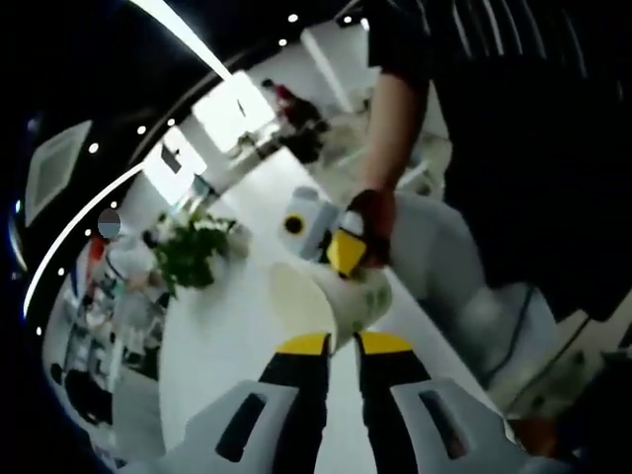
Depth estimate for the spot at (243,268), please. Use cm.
77.2 cm
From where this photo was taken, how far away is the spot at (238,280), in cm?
73.2 cm
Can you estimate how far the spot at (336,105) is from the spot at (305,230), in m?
5.370 m
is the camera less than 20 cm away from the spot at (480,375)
no
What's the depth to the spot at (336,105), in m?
4.411 m
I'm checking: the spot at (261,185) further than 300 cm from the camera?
no
